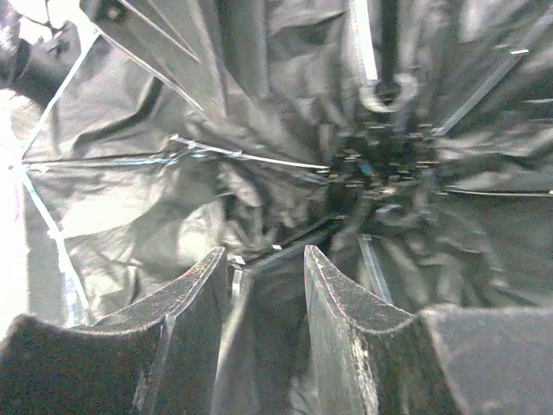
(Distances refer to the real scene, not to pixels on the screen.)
Input: distance between pixel (524, 192) and pixel (327, 375)? Answer in a sentence.
Output: The direct distance between pixel (524, 192) and pixel (327, 375) works out to 25.4 cm.
Input: I'm trying to figure out how much farther back pixel (49, 239) is than pixel (327, 375). Any idea? Answer in a sentence.
Output: The extra depth of pixel (49, 239) over pixel (327, 375) is 32.3 cm.
Input: Estimate the distance that separates pixel (401, 282) and pixel (40, 316). Answer in a sentence.
Output: As the crow flies, pixel (401, 282) to pixel (40, 316) is 38.6 cm.
Input: Of the two, pixel (524, 192) and pixel (40, 316), which one is farther back? Answer in a sentence.
Output: Of pixel (524, 192) and pixel (40, 316), the one sitting further away is pixel (40, 316).
Input: Can you see whether pixel (401, 282) or pixel (313, 291) is farther from the camera? Answer in a sentence.
Output: Comparing pixel (313, 291) and pixel (401, 282), the more distant object is pixel (401, 282).
